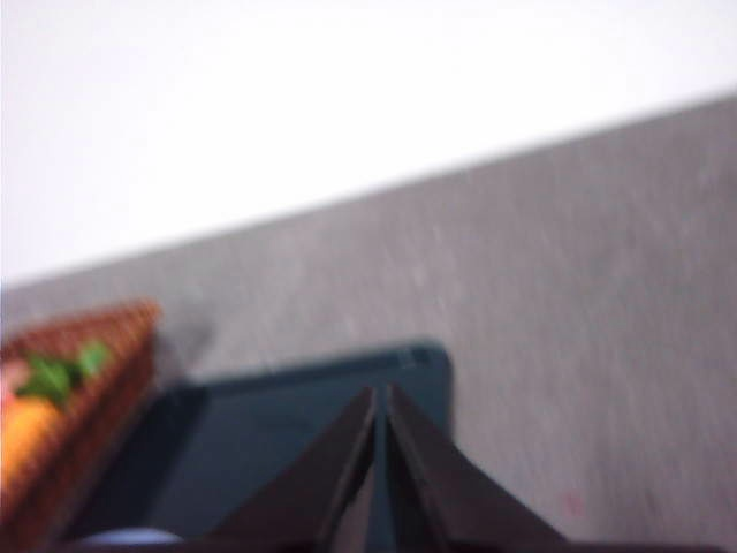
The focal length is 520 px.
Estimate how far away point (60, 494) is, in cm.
36.5
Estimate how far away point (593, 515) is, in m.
0.247
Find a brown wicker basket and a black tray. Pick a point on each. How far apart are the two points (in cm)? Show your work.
Brown wicker basket: at (37, 501), depth ~ 34.4 cm
Black tray: at (209, 442), depth ~ 36.4 cm
Offset in the image plane ~ 11.3 cm
Depth offset = 36.4 - 34.4 = 2.0 cm
Straight-line distance = sqrt(offset in the image plane**2 + depth offset**2) = sqrt(11.3**2 + 2.0**2) = 11.5 cm
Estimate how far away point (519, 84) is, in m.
0.652
